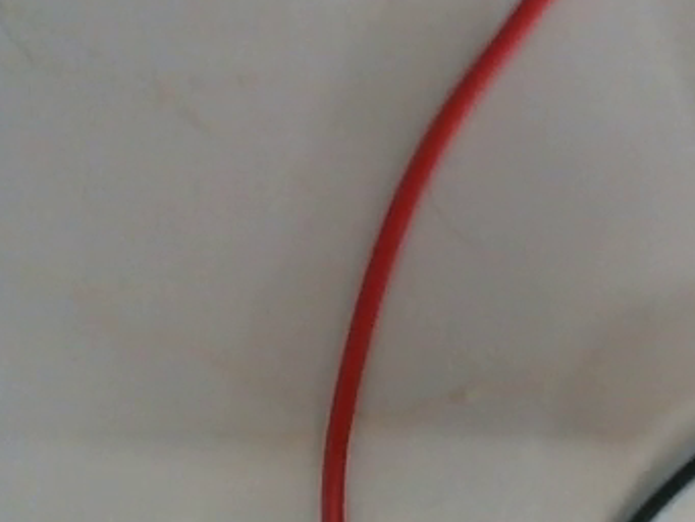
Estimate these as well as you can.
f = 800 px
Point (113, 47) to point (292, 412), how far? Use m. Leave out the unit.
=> 0.053
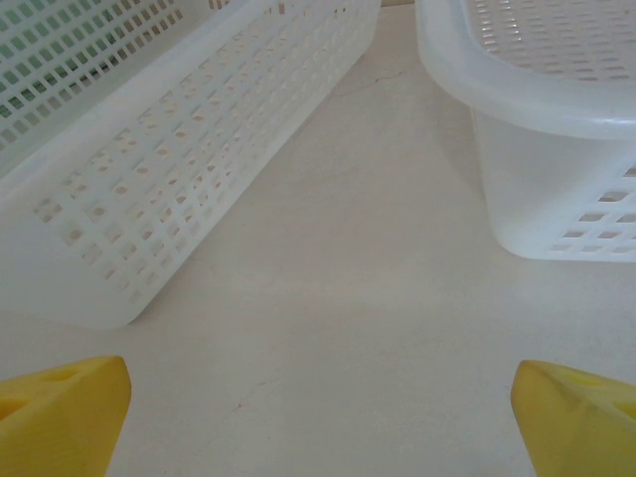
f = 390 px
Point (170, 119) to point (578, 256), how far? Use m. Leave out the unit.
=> 0.170
